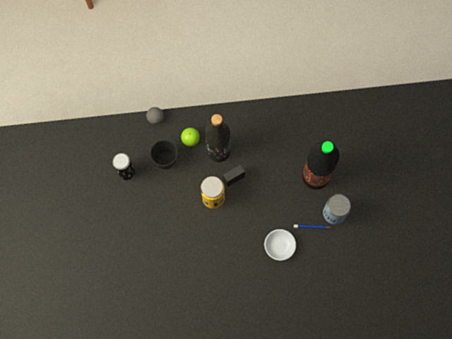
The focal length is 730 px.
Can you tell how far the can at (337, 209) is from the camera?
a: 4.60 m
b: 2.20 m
b
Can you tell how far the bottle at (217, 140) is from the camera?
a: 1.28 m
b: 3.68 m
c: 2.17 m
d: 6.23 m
c
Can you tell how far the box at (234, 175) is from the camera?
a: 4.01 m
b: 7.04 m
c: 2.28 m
c
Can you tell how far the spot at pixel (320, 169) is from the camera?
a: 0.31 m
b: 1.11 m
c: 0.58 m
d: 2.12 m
d
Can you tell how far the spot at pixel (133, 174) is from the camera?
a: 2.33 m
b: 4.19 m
a
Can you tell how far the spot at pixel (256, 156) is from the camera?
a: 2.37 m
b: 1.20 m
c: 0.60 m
a
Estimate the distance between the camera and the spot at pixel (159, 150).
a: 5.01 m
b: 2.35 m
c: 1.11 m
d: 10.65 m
b
